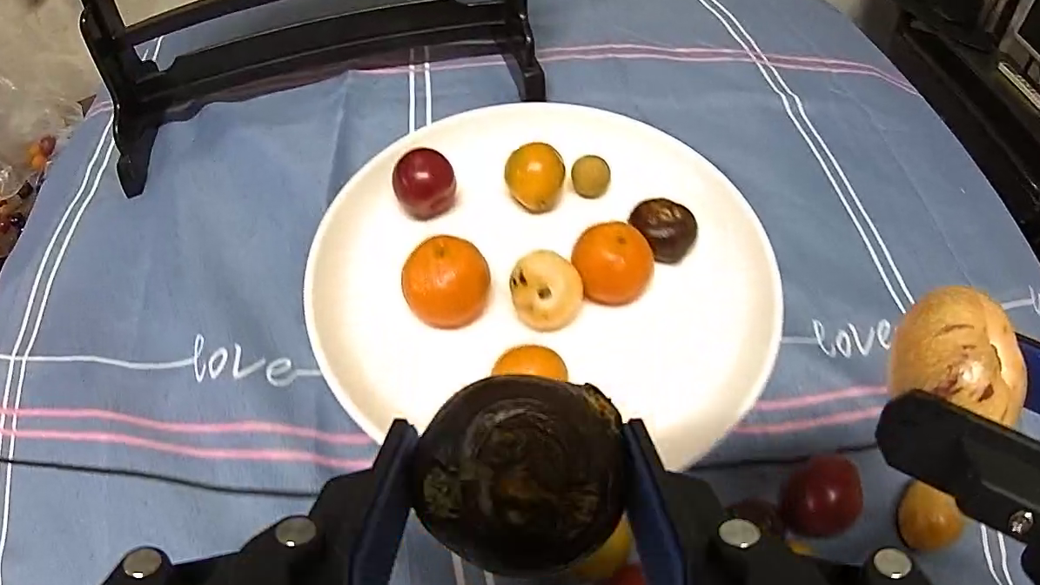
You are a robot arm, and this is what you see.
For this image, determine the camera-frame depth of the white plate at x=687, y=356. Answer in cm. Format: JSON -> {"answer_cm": 27.0}
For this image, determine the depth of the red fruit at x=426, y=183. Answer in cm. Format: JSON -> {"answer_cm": 29.8}
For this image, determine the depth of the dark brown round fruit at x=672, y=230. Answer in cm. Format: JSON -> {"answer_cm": 29.1}
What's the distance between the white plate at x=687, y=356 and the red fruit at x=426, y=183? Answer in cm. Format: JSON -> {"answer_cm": 17.3}
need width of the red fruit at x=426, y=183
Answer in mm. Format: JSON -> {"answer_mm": 36}
